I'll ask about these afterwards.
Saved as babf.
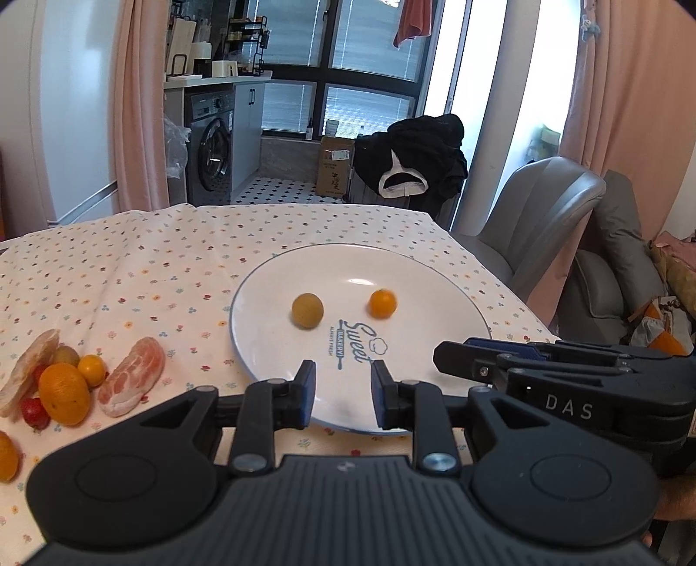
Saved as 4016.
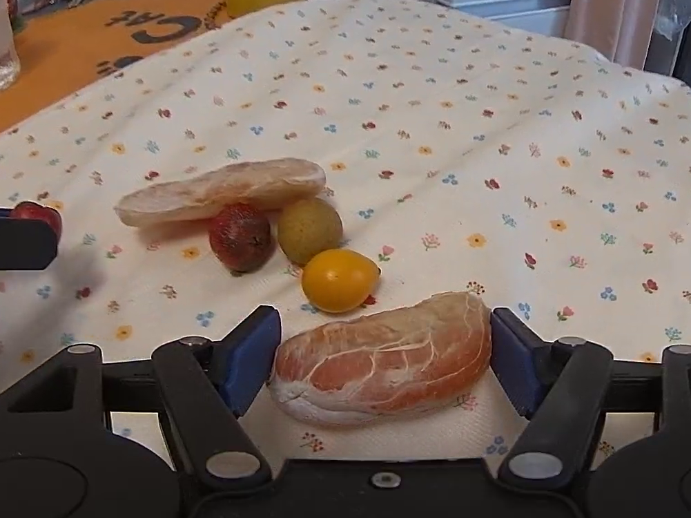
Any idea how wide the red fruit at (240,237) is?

2.6 centimeters

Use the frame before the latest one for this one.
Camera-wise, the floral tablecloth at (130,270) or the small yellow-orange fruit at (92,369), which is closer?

The small yellow-orange fruit

